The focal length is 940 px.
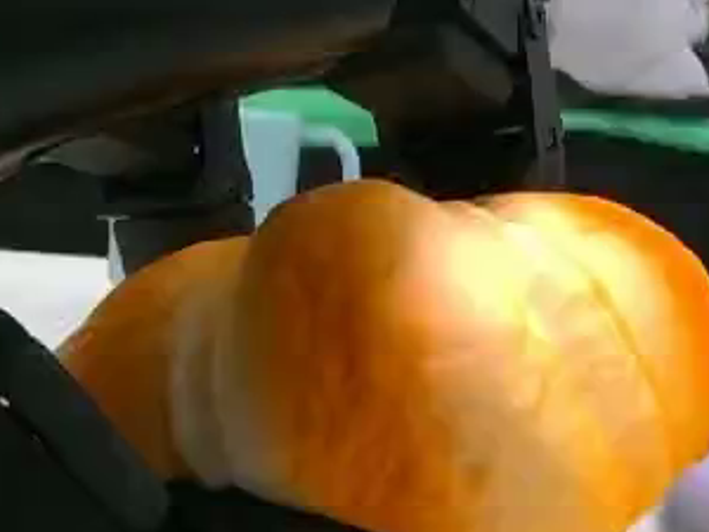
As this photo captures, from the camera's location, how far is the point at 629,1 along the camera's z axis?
132.7 centimetres

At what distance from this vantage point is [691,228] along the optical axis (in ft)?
2.53

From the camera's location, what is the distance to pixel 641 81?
4.401ft

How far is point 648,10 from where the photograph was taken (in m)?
1.32

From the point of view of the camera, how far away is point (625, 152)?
77.2 cm
